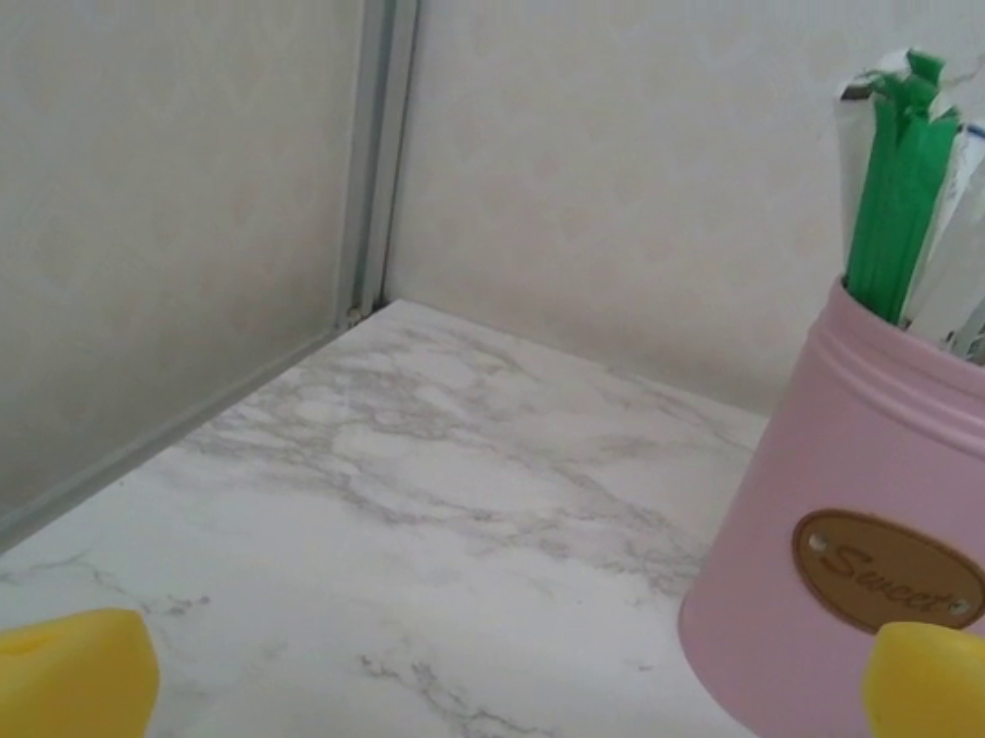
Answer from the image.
- Estimate how far the pink cylindrical holder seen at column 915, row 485 sits to the left or right of the gripper tips.
- Right: 11.7 cm.
- how far do I still have to push forward to be even with the pink cylindrical holder
- About 10.4 cm.
